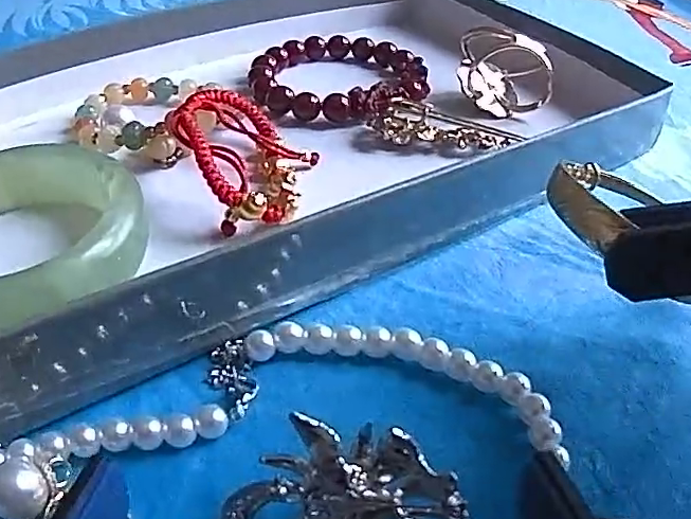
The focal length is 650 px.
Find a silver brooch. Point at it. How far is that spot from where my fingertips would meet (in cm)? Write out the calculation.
Where the fingertips would meet: pixel (322, 471), depth: about 13.1 cm
Silver brooch: pixel (369, 503), depth: about 11.8 cm
Ahead = object depth - fingertip depth = 11.8 - 13.1 = -1.3 cm
Right of the fingertips: about 0.9 cm
Down from the fingertips: about 0.3 cm
Total distance = sqrt(ahead^2 + right^2 + down^2) = sqrt((-1.3)^2 + 0.9^2 + 0.3^2) = 1.6 cm
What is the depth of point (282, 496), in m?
0.122
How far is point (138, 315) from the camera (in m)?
0.139
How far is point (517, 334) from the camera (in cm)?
17.2
